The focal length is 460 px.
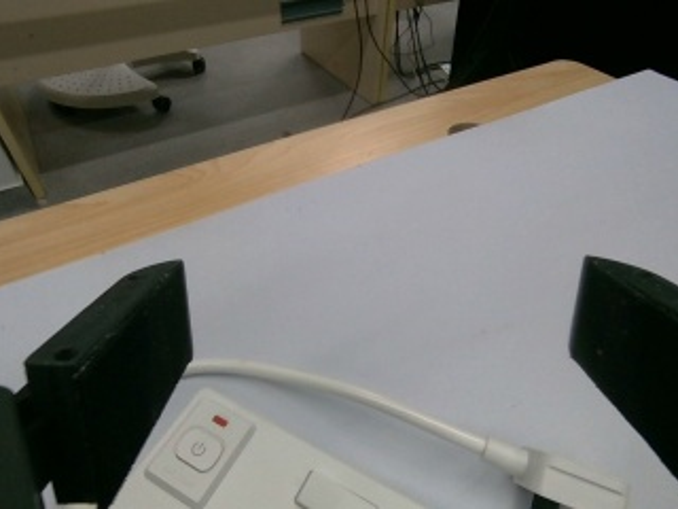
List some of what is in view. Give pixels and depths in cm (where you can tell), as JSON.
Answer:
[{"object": "cord", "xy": [373, 404]}, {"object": "plug", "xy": [568, 482], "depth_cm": 17.5}]

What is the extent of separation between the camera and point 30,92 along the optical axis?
66.82 inches

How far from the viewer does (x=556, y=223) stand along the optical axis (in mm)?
333

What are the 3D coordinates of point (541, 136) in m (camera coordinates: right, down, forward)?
(0.182, -0.106, 0.416)

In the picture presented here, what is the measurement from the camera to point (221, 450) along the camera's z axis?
186 mm

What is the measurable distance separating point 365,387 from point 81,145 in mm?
1554

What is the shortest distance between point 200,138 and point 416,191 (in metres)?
1.316

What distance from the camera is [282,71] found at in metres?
1.887

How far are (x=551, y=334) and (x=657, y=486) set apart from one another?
0.085 meters

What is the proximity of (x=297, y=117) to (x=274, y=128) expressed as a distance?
108 mm

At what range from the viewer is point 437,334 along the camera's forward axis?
0.262m

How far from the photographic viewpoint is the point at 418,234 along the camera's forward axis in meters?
0.320

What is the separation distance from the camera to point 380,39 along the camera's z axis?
4.996 feet

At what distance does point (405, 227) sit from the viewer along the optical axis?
0.324 m

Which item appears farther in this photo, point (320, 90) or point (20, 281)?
point (320, 90)

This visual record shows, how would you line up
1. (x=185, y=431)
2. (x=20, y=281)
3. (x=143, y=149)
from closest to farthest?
(x=185, y=431), (x=20, y=281), (x=143, y=149)

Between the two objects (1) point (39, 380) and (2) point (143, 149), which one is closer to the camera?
(1) point (39, 380)

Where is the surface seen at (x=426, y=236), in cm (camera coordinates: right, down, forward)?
(6.0, -1.2, 31.9)
